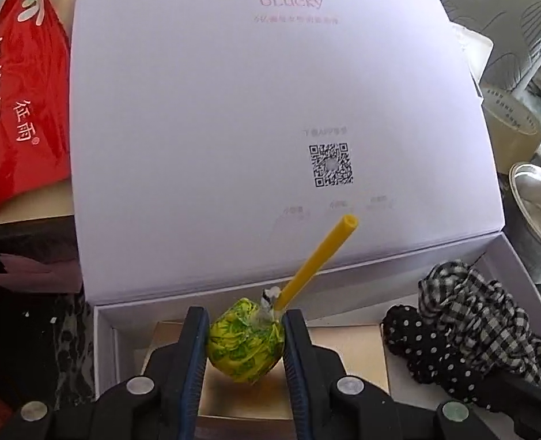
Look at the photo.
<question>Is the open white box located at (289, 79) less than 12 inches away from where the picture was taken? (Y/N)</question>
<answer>Y</answer>
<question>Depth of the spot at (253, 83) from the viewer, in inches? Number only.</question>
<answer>6</answer>
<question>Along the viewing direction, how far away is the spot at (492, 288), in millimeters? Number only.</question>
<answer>118</answer>
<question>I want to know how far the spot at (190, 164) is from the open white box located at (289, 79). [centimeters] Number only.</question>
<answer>6</answer>
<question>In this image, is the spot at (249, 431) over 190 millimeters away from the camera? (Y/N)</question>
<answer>N</answer>
